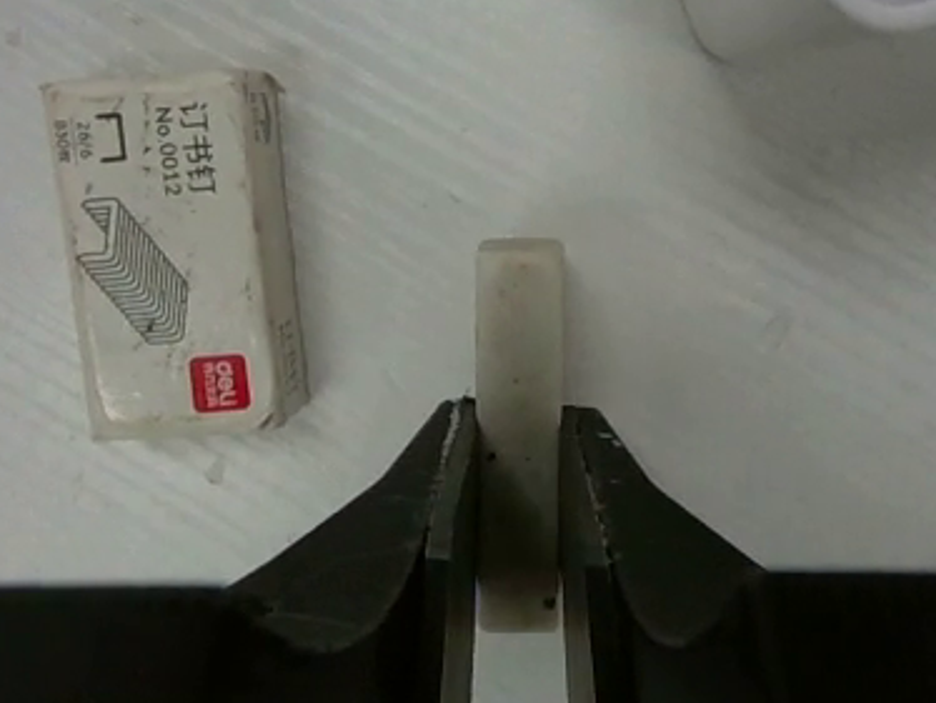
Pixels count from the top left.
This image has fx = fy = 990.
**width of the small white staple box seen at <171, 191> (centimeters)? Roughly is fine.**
Approximately 3 centimeters

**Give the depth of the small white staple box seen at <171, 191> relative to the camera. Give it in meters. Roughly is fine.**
Approximately 0.14 meters

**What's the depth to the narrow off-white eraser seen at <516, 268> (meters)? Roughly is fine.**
Approximately 0.13 meters

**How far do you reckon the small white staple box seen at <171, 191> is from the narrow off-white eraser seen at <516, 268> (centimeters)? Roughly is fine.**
Approximately 5 centimeters

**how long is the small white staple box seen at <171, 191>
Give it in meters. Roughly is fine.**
Approximately 0.05 meters

